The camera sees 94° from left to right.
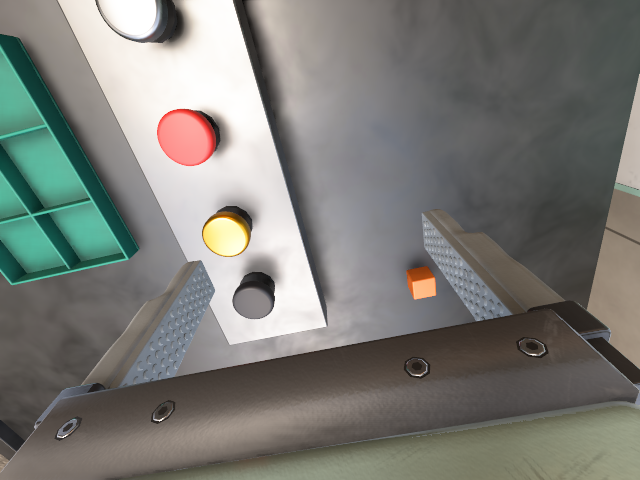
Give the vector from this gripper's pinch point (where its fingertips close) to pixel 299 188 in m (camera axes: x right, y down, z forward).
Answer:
(-0.019, -0.064, 0.182)

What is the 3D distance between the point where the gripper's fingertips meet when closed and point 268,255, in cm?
18.1

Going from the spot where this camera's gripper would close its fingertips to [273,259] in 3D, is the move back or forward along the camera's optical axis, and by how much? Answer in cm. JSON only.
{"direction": "forward", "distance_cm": 17.6}

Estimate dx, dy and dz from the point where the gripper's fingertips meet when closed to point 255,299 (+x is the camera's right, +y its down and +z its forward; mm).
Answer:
(-63, 55, 159)

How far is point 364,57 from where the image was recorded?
0.916ft

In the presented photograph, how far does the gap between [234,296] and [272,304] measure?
40mm

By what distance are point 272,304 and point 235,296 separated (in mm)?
39

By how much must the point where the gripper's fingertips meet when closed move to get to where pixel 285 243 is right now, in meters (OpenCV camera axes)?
(-0.033, -0.003, 0.167)

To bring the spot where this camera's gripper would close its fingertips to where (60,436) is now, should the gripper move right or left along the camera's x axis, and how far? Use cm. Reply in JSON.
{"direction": "left", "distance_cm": 4.8}

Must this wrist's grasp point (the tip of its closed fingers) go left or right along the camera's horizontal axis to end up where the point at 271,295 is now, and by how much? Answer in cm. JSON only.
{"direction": "left", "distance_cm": 4.7}

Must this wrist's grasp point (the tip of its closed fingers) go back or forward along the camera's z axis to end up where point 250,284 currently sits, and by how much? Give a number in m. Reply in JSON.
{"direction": "forward", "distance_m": 0.156}

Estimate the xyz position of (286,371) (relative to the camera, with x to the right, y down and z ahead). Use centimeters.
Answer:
(-0.7, 2.7, 6.2)

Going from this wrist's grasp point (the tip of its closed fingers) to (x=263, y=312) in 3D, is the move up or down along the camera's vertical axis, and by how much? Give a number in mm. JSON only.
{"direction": "down", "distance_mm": 70}

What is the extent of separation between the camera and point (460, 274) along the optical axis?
0.354 ft

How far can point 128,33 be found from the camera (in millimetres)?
207

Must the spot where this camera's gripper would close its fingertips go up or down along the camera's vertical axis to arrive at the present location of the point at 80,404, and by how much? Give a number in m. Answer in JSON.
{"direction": "down", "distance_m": 0.030}

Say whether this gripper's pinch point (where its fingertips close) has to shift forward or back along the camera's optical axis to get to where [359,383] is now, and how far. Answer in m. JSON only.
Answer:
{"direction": "back", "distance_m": 0.097}

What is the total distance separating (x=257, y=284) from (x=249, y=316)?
3.9cm

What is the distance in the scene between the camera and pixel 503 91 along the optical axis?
295 mm

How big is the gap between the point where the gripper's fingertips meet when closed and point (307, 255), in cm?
17.6
